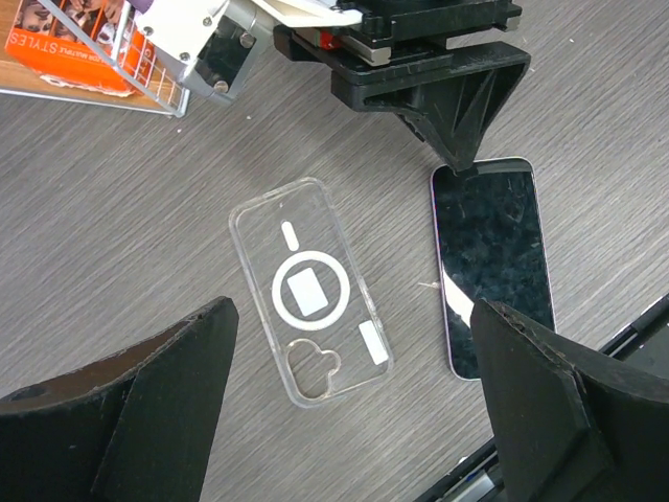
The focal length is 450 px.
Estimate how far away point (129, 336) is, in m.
0.33
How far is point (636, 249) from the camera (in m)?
0.30
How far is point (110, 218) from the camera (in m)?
0.34
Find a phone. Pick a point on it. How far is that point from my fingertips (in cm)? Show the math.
Where the fingertips would meet: at (360, 307), depth ≈ 14.9 cm
Phone: at (488, 227), depth ≈ 30.6 cm
Forward = object depth - fingertip depth = 30.6 - 14.9 = 15.7 cm
Right of the fingertips ≈ 8.4 cm
Down from the fingertips ≈ -3.5 cm
Distance = √(forward² + right² + down²) = √(15.7² + 8.4² + (-3.5)²) = 18.1 cm
